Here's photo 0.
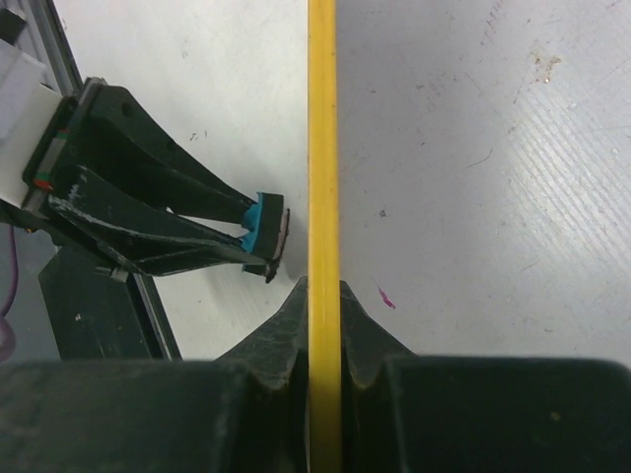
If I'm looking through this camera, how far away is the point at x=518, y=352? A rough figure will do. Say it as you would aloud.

twenty-four centimetres

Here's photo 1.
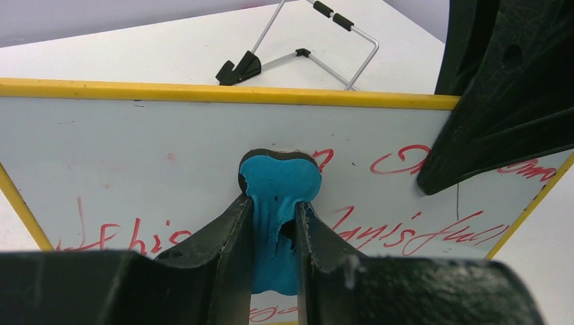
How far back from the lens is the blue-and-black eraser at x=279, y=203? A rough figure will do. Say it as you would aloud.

thirteen centimetres

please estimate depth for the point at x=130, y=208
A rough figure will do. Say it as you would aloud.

fifteen centimetres

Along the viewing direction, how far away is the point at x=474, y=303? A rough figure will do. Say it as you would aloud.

three centimetres

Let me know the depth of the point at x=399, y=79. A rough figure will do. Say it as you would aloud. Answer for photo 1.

forty-nine centimetres

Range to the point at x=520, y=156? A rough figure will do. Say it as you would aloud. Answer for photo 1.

fourteen centimetres

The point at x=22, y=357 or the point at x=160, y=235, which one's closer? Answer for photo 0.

the point at x=160, y=235

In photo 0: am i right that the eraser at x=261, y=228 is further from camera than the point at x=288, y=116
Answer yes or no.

no

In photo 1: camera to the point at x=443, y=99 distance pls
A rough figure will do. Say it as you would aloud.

thirteen centimetres

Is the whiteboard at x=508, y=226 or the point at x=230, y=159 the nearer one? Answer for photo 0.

the whiteboard at x=508, y=226

